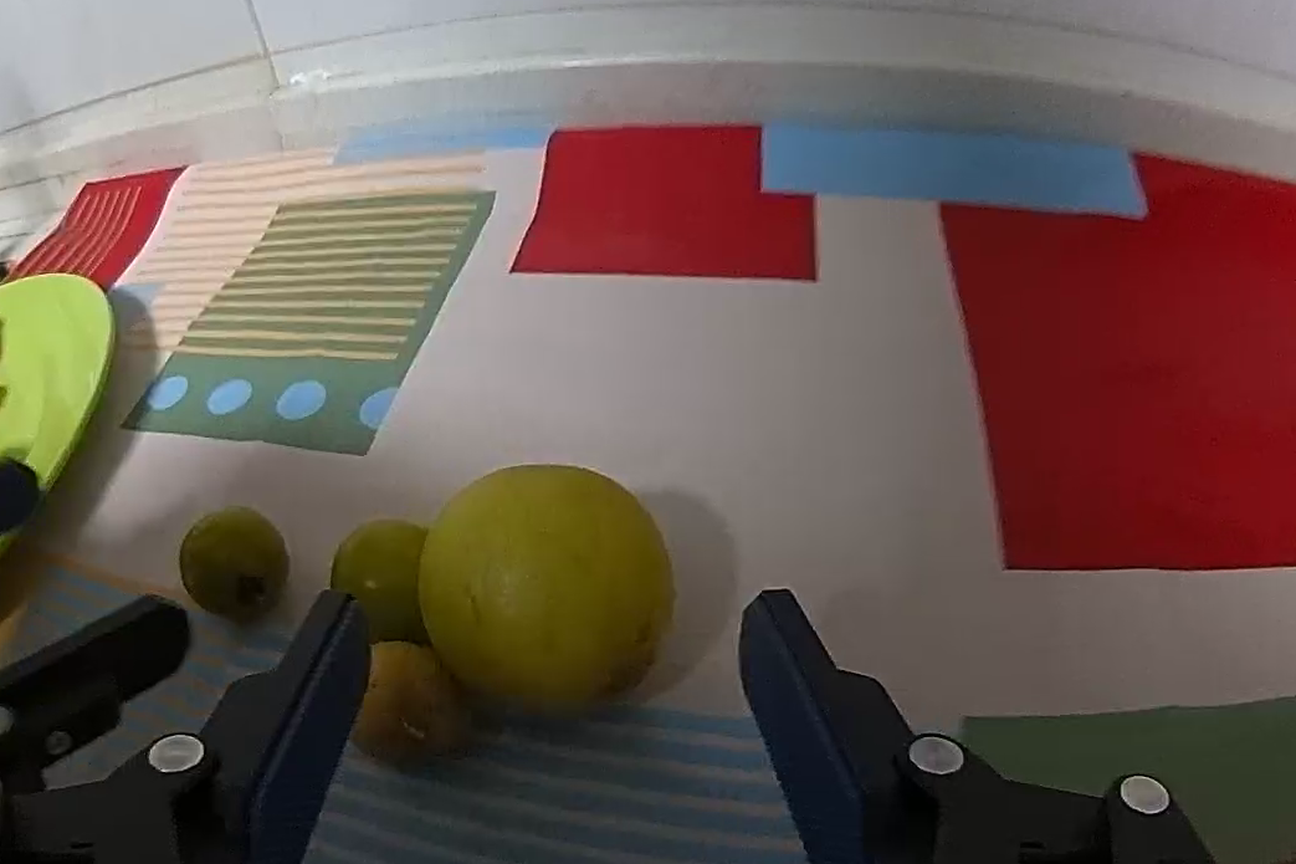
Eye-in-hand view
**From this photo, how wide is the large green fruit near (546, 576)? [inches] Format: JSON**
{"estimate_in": 1.9}

